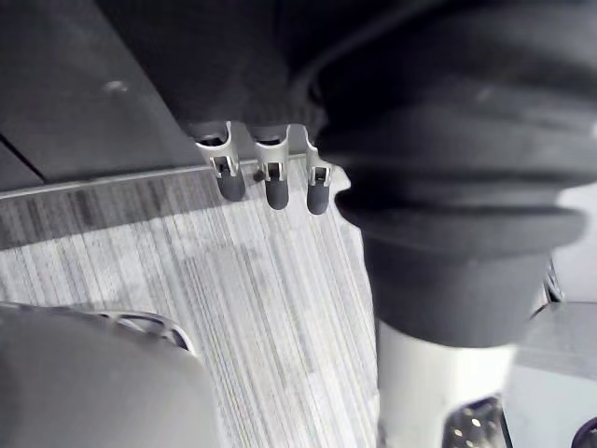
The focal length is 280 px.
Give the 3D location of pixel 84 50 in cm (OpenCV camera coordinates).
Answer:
(-11.7, -9.6, 14.6)

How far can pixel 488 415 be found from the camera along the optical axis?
74 mm

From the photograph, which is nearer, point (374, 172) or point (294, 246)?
point (374, 172)

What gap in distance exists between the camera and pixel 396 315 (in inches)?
2.71

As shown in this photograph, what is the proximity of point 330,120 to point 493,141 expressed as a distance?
34 mm

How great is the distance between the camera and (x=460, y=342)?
0.06m

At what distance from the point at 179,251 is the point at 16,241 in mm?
235

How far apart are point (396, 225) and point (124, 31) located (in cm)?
7.4

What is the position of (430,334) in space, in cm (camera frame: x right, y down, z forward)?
(2.8, 2.3, 6.6)

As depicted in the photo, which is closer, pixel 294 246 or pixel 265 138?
pixel 265 138

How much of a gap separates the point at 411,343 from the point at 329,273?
2.124 ft

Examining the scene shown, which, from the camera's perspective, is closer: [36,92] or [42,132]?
[36,92]

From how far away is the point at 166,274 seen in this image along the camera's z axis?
0.54 metres

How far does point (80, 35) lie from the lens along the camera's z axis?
0.445ft

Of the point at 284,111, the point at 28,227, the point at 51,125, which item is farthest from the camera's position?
the point at 28,227

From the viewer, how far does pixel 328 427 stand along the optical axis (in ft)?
2.18

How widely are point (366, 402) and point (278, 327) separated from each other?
313 mm

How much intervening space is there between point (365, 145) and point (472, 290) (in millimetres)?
38

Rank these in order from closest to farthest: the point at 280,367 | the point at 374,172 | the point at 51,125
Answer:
the point at 374,172
the point at 51,125
the point at 280,367

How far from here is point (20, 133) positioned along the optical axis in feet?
0.69

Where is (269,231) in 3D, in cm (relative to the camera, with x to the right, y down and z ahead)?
(-8.9, -0.7, 64.9)

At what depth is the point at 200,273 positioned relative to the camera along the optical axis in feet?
1.86

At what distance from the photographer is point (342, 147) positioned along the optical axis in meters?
0.07
